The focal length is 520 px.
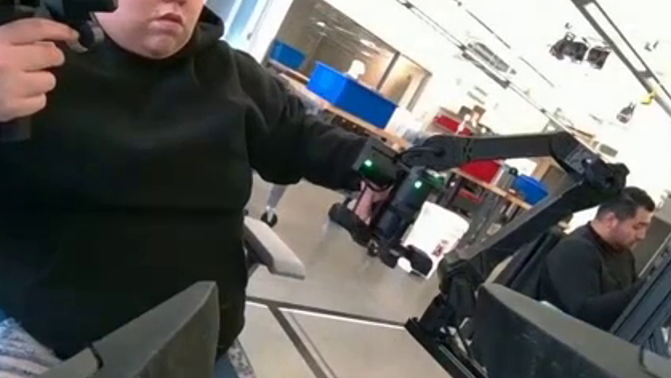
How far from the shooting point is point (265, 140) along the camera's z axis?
0.700 meters

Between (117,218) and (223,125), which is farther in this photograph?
(223,125)

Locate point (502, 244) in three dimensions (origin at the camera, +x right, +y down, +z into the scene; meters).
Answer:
(0.258, 0.087, 0.828)

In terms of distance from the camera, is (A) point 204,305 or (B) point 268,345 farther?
(B) point 268,345

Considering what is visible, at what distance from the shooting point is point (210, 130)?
2.019 feet

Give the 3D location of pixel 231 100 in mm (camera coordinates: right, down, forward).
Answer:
(-129, -109, 642)

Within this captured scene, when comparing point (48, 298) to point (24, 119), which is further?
point (48, 298)

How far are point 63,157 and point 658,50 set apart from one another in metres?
4.568

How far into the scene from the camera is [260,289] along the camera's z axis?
2.809 meters

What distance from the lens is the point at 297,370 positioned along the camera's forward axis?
2.237 metres

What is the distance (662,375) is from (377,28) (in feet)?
16.740

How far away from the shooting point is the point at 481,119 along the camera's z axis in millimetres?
5259

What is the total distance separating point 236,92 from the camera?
65.5 cm

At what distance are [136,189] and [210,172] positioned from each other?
0.093 metres

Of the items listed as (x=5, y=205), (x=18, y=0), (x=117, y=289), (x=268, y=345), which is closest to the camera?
(x=18, y=0)

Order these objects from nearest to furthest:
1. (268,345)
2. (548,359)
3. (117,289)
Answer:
(548,359), (117,289), (268,345)

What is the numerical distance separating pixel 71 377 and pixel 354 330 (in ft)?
9.816

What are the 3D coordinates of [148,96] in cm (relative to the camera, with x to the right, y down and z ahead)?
(-21.1, -10.3, 57.8)

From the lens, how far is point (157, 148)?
570 millimetres

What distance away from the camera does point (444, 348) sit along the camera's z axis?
2.791ft

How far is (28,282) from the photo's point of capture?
0.530 metres

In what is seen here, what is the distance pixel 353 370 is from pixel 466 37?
357.8 cm
